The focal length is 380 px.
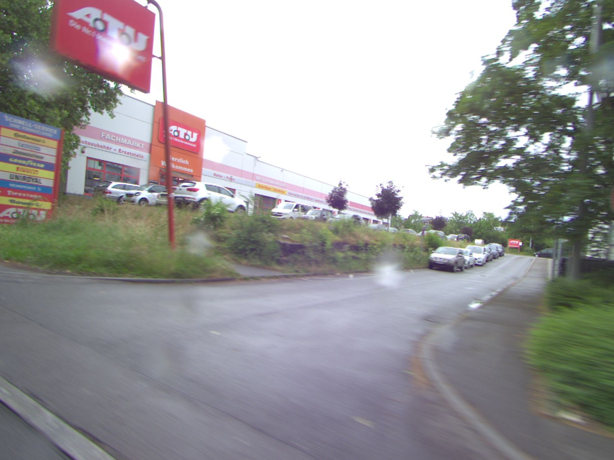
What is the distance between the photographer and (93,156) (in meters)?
26.8

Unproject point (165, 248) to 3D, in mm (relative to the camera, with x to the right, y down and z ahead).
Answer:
(-4083, 529, 11104)

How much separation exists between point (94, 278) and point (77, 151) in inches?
867

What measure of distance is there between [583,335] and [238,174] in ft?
120

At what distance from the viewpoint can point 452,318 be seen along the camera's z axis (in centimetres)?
818

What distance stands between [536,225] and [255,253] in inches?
351

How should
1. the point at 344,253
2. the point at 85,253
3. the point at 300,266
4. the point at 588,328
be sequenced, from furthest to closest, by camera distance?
1. the point at 344,253
2. the point at 300,266
3. the point at 85,253
4. the point at 588,328

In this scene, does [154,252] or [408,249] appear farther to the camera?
[408,249]

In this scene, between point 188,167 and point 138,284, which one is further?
point 188,167

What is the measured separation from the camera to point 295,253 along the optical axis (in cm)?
1408

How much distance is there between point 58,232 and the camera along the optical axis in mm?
10978

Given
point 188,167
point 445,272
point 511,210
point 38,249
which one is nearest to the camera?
point 38,249

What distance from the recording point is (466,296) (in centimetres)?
1270

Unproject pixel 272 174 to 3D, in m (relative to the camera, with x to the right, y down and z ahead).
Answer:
(-3.90, -6.02, 43.44)

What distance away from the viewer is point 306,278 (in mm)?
12718

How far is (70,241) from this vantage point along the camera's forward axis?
9675mm

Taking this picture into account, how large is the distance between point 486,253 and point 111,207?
1195 inches

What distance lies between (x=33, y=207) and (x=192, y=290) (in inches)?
344

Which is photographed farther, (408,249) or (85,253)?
(408,249)

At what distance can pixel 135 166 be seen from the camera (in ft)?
96.6

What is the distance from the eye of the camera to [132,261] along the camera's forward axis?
8.90 meters

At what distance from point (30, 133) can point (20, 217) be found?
294 cm

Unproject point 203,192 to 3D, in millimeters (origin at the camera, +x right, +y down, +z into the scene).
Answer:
(-5197, -1814, 19209)
